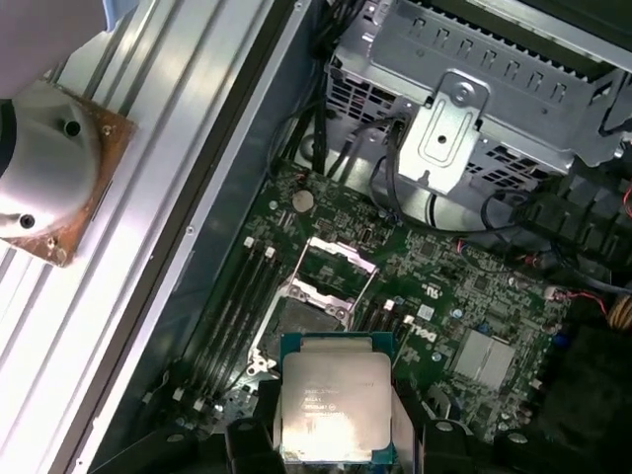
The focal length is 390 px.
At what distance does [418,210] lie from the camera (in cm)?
37.6

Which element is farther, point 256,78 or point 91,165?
point 91,165

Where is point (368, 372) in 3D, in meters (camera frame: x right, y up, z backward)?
(0.021, -0.051, -0.152)

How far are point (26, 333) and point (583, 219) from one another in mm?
502

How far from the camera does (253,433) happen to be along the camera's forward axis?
10.3cm

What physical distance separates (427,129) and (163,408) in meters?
0.33

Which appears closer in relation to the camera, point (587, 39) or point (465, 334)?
point (587, 39)

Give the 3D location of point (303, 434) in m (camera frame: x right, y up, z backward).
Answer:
(-0.004, -0.075, -0.152)

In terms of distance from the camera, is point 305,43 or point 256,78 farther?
point 305,43

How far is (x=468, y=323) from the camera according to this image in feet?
1.18

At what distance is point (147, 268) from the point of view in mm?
211

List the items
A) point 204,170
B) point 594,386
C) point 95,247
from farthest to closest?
point 95,247 > point 594,386 > point 204,170

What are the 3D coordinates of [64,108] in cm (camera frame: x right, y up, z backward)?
(-22.5, 12.0, -34.9)

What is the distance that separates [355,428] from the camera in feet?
0.49

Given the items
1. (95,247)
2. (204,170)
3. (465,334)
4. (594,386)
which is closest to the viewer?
(204,170)

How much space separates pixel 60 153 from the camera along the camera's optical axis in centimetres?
32.6

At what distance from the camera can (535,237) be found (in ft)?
1.17

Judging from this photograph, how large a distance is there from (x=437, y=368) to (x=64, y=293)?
1.197 ft

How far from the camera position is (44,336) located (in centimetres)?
38.0

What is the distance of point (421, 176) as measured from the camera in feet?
0.93

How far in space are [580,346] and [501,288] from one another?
76 millimetres

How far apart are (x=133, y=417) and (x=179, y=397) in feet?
0.15

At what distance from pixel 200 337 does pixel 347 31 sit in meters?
0.28
